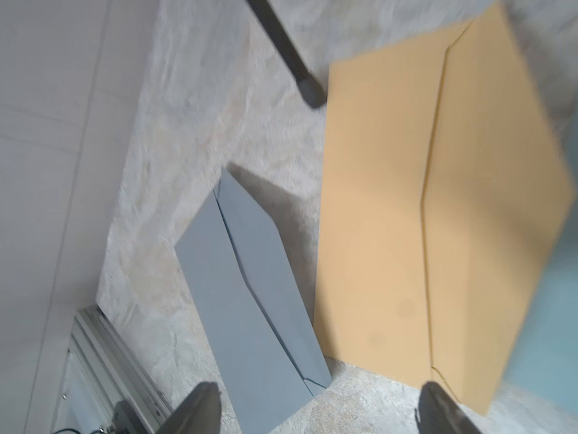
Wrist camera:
to get to the envelope located at 447,198, which way does the gripper go and how far on each axis
Options: 8.3 centimetres right, then 0.9 centimetres up, then 12.0 centimetres forward | 8.3 centimetres left, then 0.9 centimetres up, then 12.0 centimetres forward
8.3 centimetres right, then 0.9 centimetres up, then 12.0 centimetres forward
